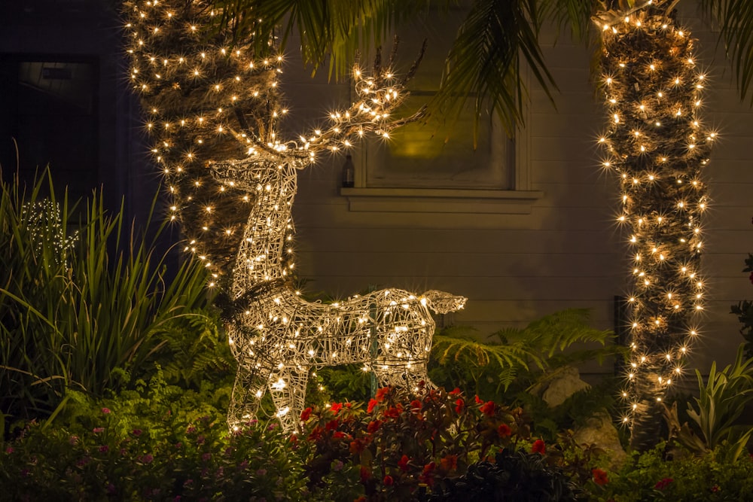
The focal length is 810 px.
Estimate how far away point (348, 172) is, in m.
7.180
